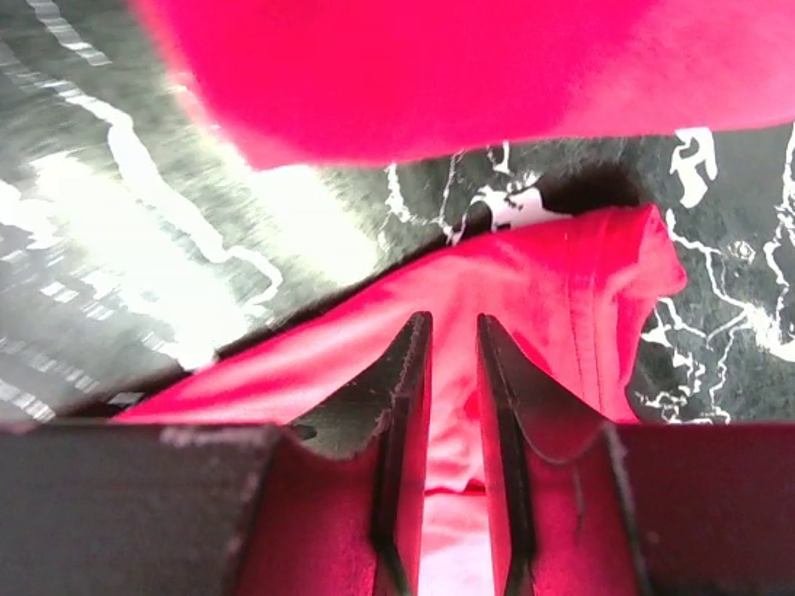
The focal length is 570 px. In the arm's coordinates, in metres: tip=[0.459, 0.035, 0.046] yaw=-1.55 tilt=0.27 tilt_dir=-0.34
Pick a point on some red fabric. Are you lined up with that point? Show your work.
Red fabric: at (574, 284)
Going straight down, the gripper lands at: (441, 243)
Offset right in the picture ≈ 0.040 m
Offset up in the picture ≈ -0.005 m
Picture right, in the arm's axes = (cos(yaw), sin(yaw)) = (cos(-1.55), sin(-1.55)) = (0.021, -1.000)
Picture up, in the arm's axes = (-sin(yaw), cos(yaw)) = (1.000, 0.021)
Move = offset right × picture right + offset up × picture up = 0.040 × (0.021, -1.000) + (-0.005) × (1.000, 0.021) = (-0.004, -0.040) m
New position = tip + move = (0.459, 0.035) + (-0.004, -0.040) = (0.455, -0.005) m
Length of the move = √((-0.004)² + (-0.040)²) = 0.040 m
Lined up (within 0.02 m)? 0.040 ≥ 0.02, so no
